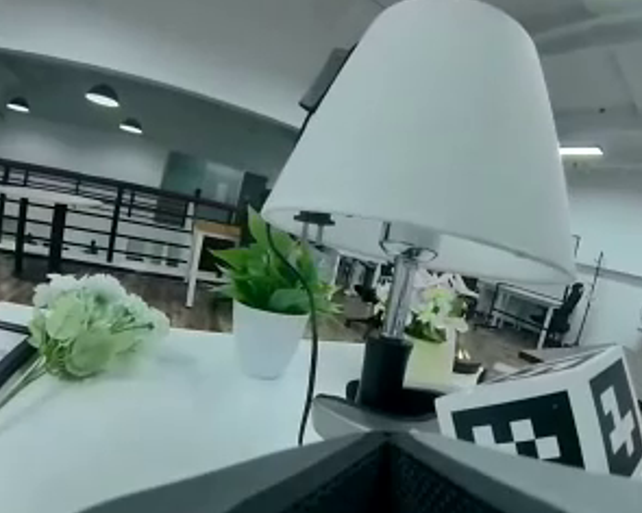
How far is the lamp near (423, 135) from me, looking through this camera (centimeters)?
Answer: roughly 13.2 cm
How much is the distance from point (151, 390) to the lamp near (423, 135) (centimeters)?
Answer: roughly 36.2 cm
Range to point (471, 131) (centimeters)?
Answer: roughly 12.9 cm
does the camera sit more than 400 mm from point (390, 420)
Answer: no
